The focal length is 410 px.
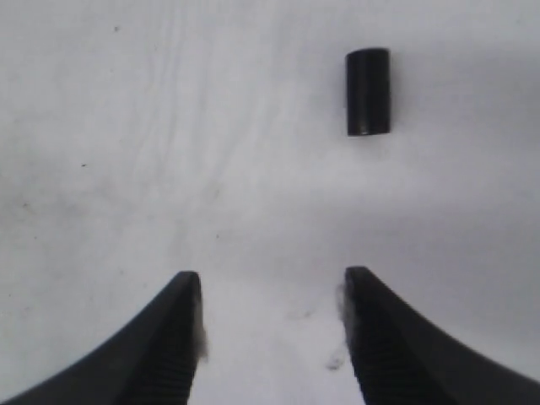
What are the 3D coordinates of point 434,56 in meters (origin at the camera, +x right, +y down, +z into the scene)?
(0.070, -0.056, 0.182)

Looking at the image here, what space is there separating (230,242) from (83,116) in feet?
0.297

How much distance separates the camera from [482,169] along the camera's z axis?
0.607ft

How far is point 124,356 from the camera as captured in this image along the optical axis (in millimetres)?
75

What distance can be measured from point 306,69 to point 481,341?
0.484 feet

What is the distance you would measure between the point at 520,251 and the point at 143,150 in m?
0.178

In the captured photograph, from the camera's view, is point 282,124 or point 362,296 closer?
point 362,296

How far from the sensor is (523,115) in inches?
7.15

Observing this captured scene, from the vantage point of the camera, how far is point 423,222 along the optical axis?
7.43 inches

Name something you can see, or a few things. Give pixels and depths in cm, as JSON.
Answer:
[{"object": "black sleeve", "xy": [369, 91], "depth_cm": 17.1}]

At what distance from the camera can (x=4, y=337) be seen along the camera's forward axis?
0.682ft

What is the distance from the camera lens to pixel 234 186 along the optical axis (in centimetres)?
19.3

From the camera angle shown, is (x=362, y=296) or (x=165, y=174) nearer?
(x=362, y=296)

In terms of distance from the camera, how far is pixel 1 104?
19.7 centimetres

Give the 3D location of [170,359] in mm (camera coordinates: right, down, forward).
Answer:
(-21, 36, 87)

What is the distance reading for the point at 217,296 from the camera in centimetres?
19.8
